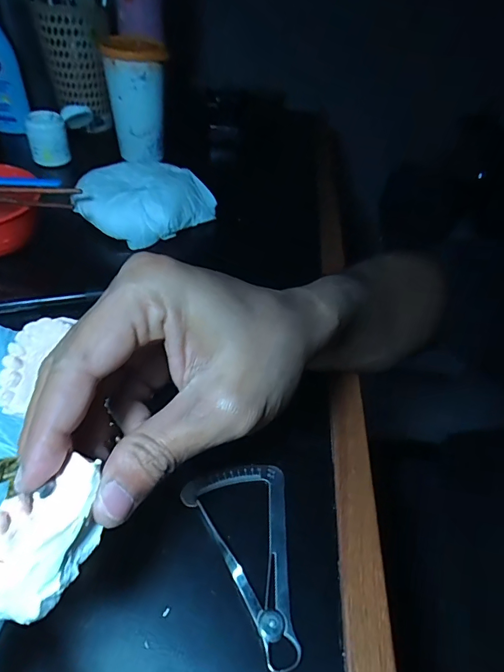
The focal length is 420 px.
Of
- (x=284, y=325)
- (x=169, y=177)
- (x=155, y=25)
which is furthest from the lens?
(x=155, y=25)

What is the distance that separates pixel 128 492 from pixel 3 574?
4.2cm

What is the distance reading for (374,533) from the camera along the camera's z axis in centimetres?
23.7

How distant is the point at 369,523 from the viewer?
241 mm

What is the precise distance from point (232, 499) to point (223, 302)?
0.459 feet

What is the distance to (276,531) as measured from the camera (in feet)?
0.774

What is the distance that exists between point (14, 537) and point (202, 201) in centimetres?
38.1

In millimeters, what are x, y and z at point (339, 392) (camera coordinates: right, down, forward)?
(63, 41, 299)

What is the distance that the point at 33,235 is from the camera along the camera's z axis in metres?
0.373

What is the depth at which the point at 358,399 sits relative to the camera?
29.7 centimetres

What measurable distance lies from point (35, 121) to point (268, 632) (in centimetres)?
55.0

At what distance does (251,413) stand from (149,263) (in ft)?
0.230

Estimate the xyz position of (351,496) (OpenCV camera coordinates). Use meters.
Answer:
(0.060, 0.097, 0.251)

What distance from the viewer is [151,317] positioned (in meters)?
0.157

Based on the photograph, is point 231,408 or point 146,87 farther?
point 146,87

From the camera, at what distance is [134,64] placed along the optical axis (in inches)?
17.68

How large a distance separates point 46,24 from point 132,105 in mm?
144

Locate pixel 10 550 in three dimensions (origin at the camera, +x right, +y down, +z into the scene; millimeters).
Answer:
(-76, 67, 130)

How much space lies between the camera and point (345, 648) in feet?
0.663

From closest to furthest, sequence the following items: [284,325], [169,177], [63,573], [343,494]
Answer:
[63,573], [284,325], [343,494], [169,177]

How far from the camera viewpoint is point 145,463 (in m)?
0.155

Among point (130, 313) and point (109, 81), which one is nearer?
point (130, 313)

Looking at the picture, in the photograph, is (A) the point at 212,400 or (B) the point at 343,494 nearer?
(A) the point at 212,400
